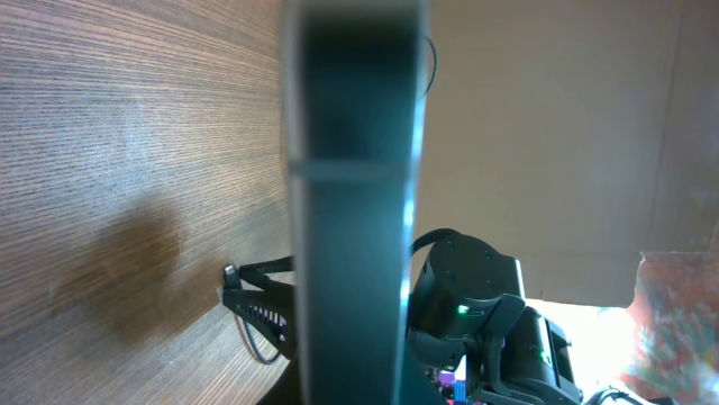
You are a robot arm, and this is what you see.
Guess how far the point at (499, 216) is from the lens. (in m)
Looks like 0.914 metres.
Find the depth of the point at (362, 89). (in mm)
Maybe 47 millimetres.
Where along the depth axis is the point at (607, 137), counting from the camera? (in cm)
Somewhere near 82.7 centimetres.
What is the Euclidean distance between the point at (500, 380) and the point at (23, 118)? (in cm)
~32.8 centimetres
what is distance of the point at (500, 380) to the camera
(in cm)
The point at (500, 380) sits about 27.2 centimetres away.
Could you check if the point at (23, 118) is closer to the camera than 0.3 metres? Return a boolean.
true
